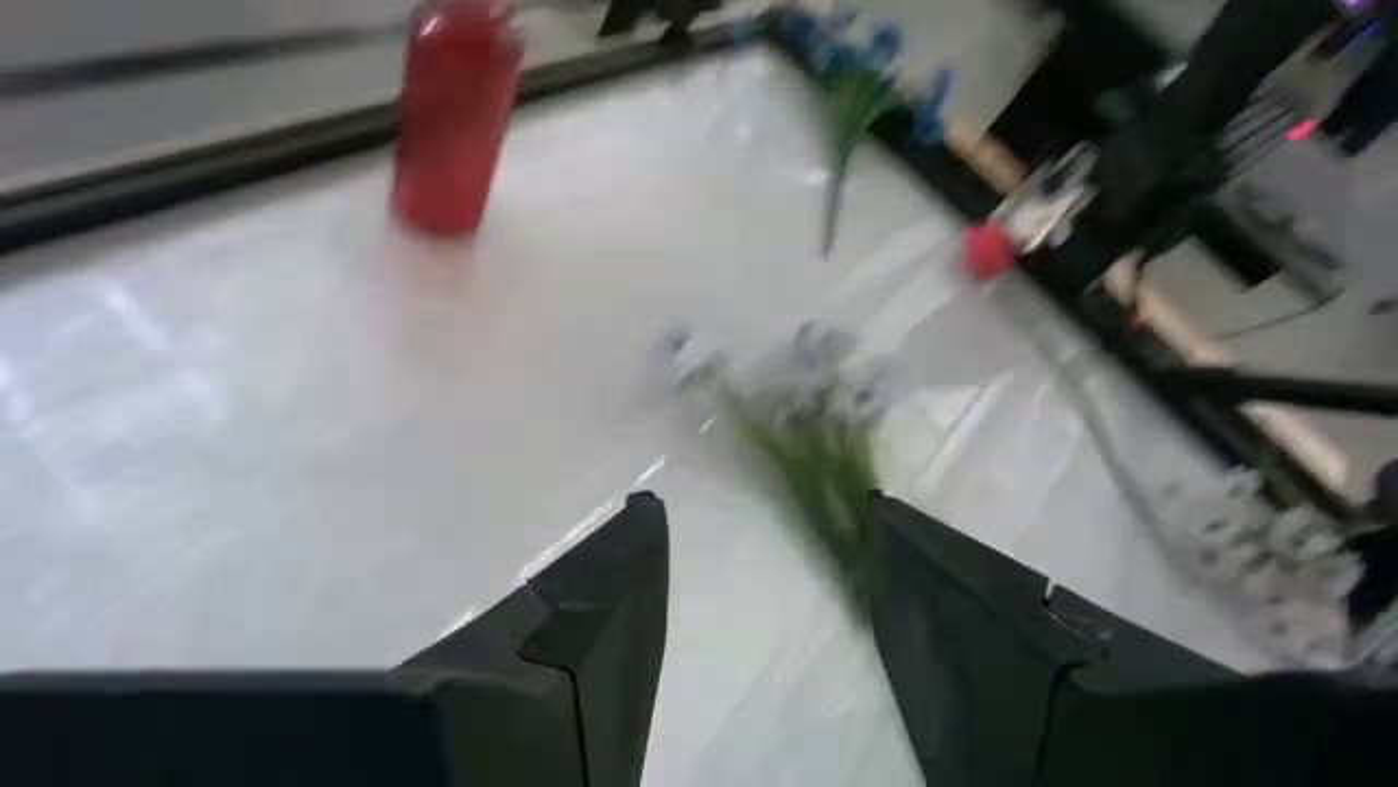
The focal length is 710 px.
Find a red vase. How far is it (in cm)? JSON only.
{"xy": [464, 44], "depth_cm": 30.5}
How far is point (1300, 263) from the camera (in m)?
0.821
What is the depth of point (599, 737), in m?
0.065
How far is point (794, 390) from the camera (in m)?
0.423
